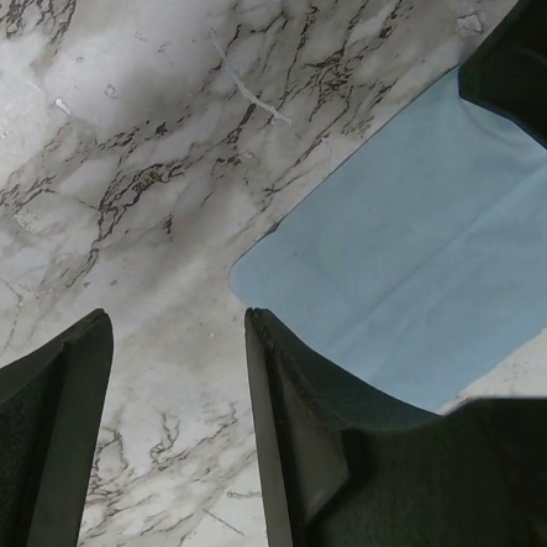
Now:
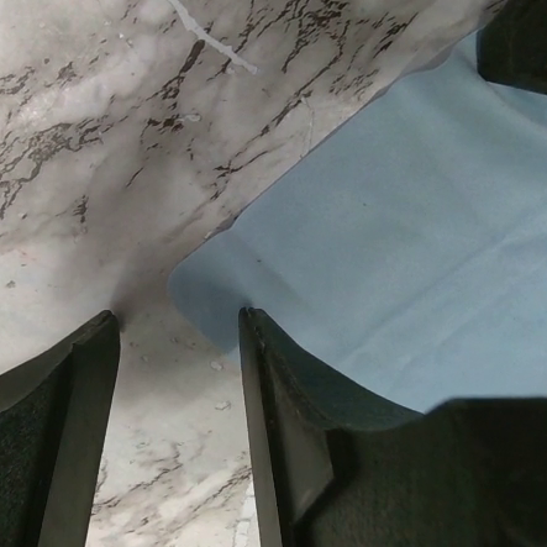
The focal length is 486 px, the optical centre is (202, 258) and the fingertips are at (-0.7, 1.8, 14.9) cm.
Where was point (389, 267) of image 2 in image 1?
[389, 253]
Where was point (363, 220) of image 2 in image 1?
[369, 220]
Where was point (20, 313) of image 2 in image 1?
[119, 304]
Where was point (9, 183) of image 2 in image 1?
[117, 208]
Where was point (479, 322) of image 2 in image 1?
[456, 292]
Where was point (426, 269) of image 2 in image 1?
[416, 254]
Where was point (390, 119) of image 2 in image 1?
[385, 146]
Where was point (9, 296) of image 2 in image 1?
[112, 292]
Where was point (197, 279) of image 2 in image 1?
[251, 271]
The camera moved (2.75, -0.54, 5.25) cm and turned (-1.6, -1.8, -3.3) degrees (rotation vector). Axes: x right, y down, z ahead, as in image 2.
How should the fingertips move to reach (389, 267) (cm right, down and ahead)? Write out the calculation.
Same point in image 1: (389, 253)
Lens distortion: small
With the camera's turn undone = (389, 253) rotated by (1.6, 1.8, 3.3) degrees = (407, 251)
Shift in x = 407 − 389 = 18 px
Pixels from centre = 407 − 202 = 205 px
Depth = (focal length × move right − pixels from centre × move ahead) ÷ shift = (486 × 2.75 − 205 × 5.25) ÷ 18 = (1336.5 − 1076.25) ÷ 18 = 260.25 ÷ 18 = 14.5 cm
Right of the camera = (x − centre x) × depth ÷ focal length = (389 − 202) × 14.5 ÷ 486 = 5.6 cm
Down from the camera = (y − centre y) × depth ÷ focal length = (267 − 258) × 14.5 ÷ 486 = 0.3 cm
From the fingertips = (right, down, depth) − fingertips = (5.6, 0.3, 14.5) − (-0.7, 1.8, 14.9) = (6.3, -1.5, -0.4) cm
Between the fingers? no
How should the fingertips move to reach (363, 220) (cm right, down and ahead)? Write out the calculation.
Same point in image 1: (369, 220)
Lens distortion: small
With the camera's turn undone = (369, 220) rotated by (1.6, 1.8, 3.3) degrees = (389, 216)
Shift in x = 389 − 363 = 26 px
Pixels from centre = 389 − 202 = 187 px
Depth = (focal length × move right − pixels from centre × move ahead) ÷ shift = (486 × 2.75 − 187 × 5.25) ÷ 26 = (1336.5 − 981.75) ÷ 26 = 354.75 ÷ 26 = 13.6 cm
Right of the camera = (x − centre x) × depth ÷ focal length = (363 − 202) × 13.6 ÷ 486 = 4.5 cm
Down from the camera = (y − centre y) × depth ÷ focal length = (220 − 258) × 13.6 ÷ 486 = -1.1 cm
From the fingertips = (right, down, depth) − fingertips = (4.5, -1.1, 13.6) − (-0.7, 1.8, 14.9) = (5.2, -2.9, -1.3) cm
Between the fingers? no
